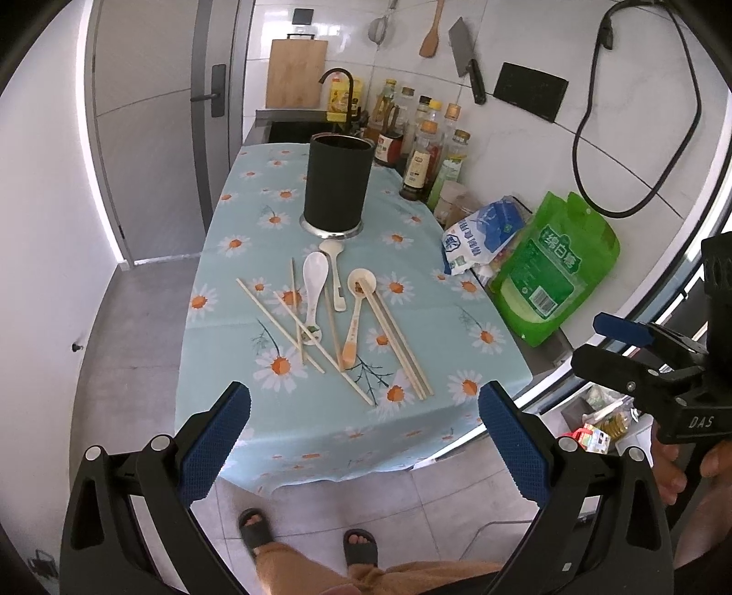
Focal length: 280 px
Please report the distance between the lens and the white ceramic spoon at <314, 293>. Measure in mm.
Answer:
387
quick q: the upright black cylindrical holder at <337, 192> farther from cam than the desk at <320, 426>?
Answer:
yes
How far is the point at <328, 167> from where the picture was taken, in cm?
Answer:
39.5
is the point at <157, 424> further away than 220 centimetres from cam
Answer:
no
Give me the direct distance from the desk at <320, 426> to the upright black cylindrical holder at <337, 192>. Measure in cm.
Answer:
34.5
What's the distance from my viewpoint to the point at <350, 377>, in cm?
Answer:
31.9
